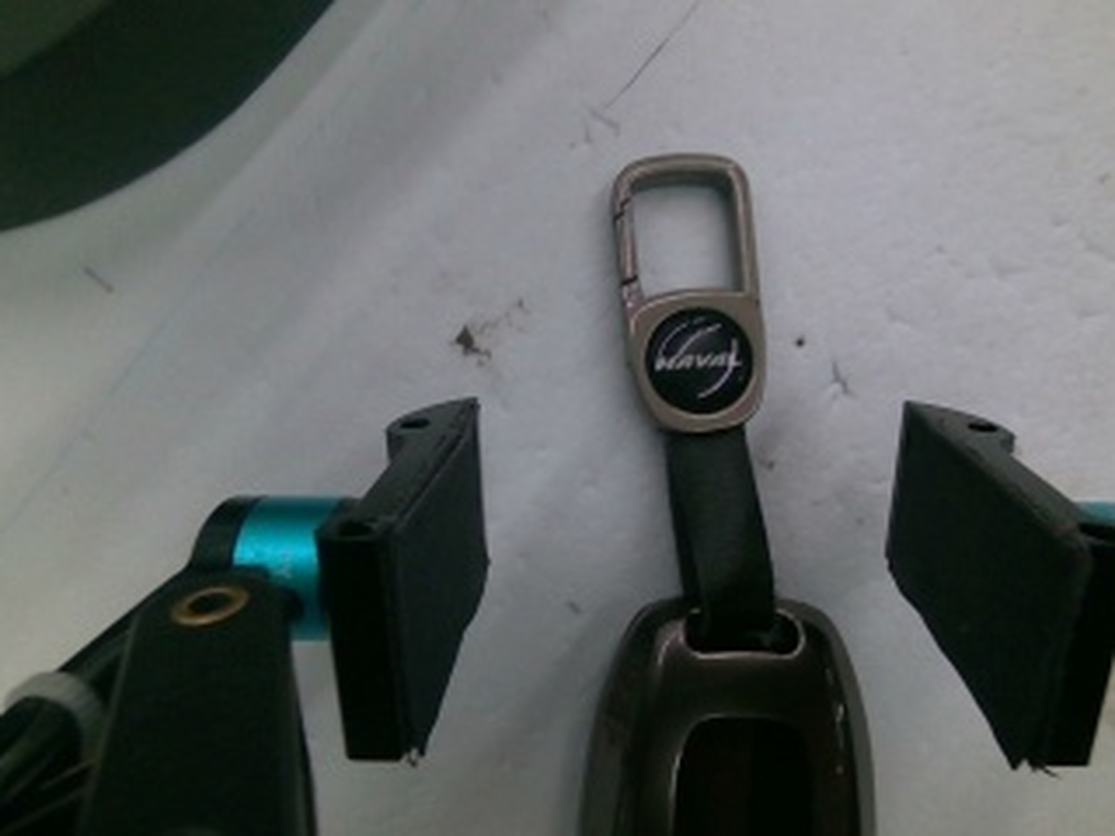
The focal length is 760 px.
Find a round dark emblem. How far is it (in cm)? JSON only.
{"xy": [702, 364], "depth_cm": 11.2}
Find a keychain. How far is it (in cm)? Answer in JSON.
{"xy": [733, 726], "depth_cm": 10.2}
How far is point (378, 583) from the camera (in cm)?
6.6
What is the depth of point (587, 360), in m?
0.12
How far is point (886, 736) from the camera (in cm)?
12.1
